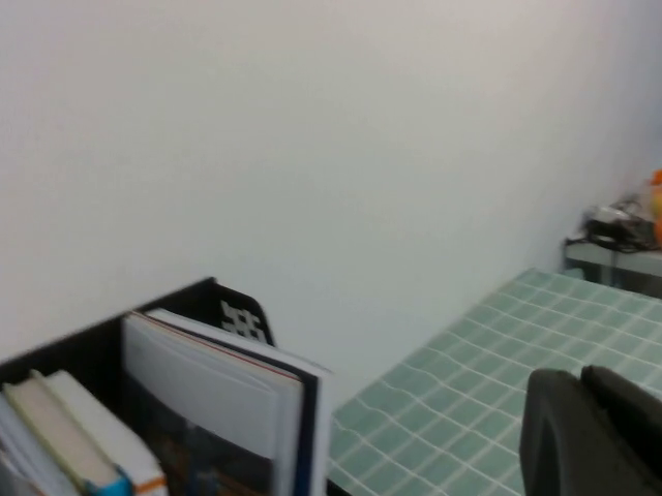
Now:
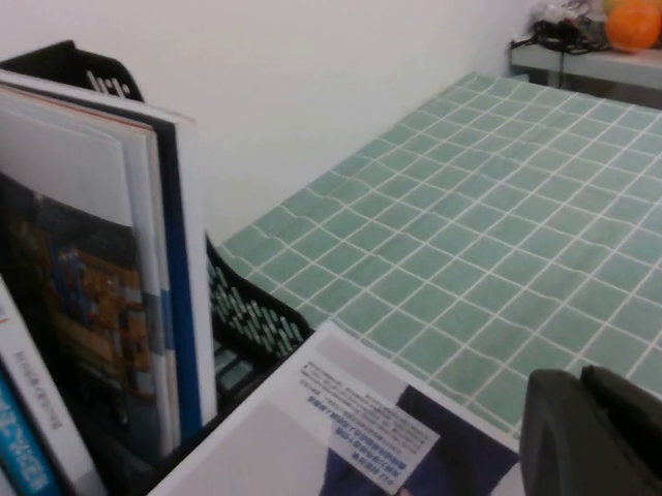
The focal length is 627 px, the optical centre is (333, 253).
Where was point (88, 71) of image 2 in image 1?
[223, 301]
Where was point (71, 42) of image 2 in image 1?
[212, 279]
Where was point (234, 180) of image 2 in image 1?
hidden
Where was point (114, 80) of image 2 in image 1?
[246, 311]
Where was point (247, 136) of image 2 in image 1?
[335, 337]
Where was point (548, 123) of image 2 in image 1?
[606, 322]
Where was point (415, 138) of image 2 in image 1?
[480, 332]
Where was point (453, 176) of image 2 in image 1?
[519, 372]
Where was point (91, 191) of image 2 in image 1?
[242, 428]
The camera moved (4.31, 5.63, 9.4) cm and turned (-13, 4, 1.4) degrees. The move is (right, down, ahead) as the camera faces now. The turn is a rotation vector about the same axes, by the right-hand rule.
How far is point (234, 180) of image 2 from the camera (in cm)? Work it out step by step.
Same point in image 1: hidden, so can't triangulate
Depth by eye: about 71.1 cm
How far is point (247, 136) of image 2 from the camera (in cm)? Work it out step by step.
Same point in image 1: (335, 337)
Lens distortion: small
With the camera's turn undone = (335, 337) rotated by (13, -4, -1.4) degrees = (291, 195)
Disparity in y = 195 - 136 = 59 px
Pixels from centre = 195 - 253 = -58 px
Depth = (focal length * move down - pixels from centre * move ahead) / disparity = (627 * 5.63 - (-58) * 9.4) / 59 = (3530.01 - (-545.2)) / 59 = 4075.21 / 59 = 69.1 cm
